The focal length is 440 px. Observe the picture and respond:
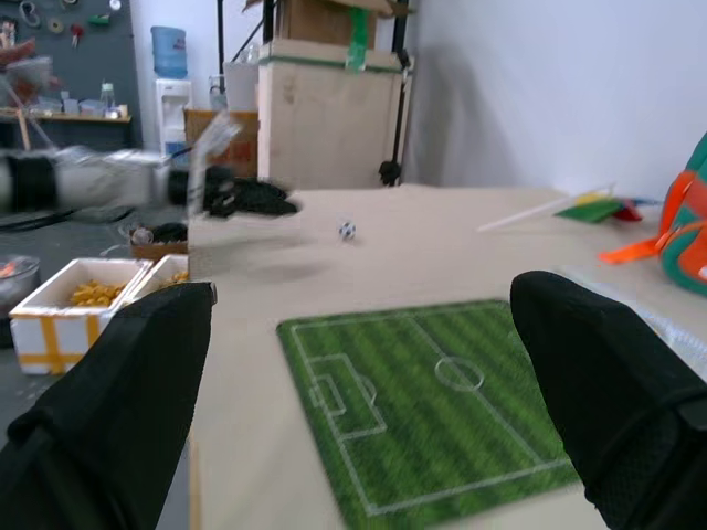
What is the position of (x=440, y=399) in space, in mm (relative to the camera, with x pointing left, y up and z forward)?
(-59, -86, 279)

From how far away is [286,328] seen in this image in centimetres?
34.2

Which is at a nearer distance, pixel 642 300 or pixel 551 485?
pixel 551 485

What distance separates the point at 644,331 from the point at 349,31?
1.203 m

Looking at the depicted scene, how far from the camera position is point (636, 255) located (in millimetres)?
572

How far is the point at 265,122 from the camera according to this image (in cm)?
114.0

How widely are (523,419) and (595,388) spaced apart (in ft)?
0.720

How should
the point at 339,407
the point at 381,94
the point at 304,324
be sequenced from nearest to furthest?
the point at 339,407
the point at 304,324
the point at 381,94

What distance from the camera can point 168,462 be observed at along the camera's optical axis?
7.6cm

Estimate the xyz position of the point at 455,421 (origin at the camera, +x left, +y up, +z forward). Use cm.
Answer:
(-6.5, -9.4, 26.0)

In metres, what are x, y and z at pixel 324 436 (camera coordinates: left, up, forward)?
(0.013, -0.096, 0.241)

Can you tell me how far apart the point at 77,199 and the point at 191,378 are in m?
0.421

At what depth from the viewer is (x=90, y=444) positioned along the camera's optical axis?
5.9 centimetres

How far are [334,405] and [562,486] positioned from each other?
13.0 cm

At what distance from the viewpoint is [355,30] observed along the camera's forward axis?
3.603 feet

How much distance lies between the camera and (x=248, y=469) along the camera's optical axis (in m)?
0.218

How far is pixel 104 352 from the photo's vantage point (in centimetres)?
6.7

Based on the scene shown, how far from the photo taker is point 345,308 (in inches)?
15.00

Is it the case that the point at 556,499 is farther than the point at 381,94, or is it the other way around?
the point at 381,94

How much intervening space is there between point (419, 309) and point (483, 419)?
137 mm

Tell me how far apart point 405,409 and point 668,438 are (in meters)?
0.217

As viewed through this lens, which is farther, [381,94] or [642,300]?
[381,94]

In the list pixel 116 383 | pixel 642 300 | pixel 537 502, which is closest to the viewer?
pixel 116 383
